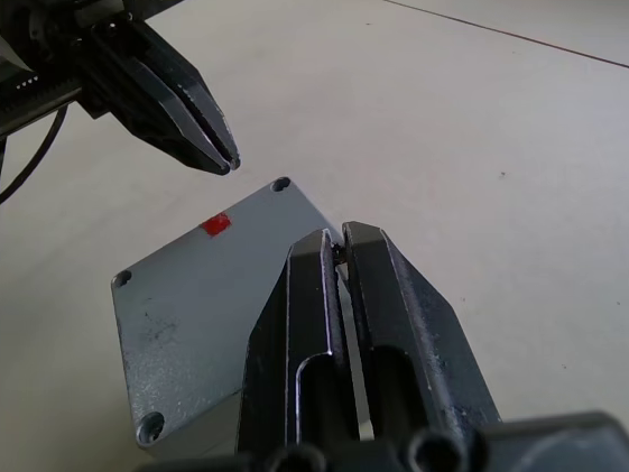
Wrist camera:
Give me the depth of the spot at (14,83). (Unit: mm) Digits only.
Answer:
157
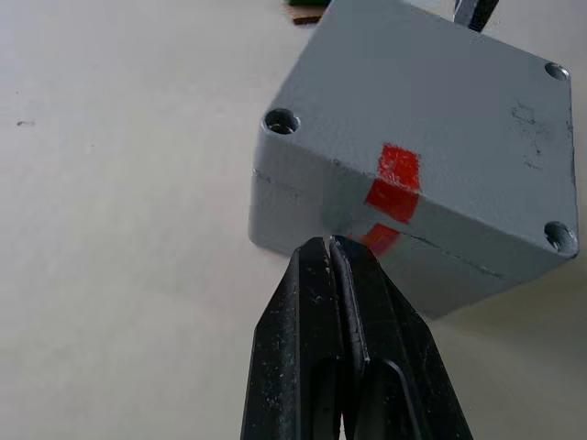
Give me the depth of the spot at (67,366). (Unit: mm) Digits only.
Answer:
100
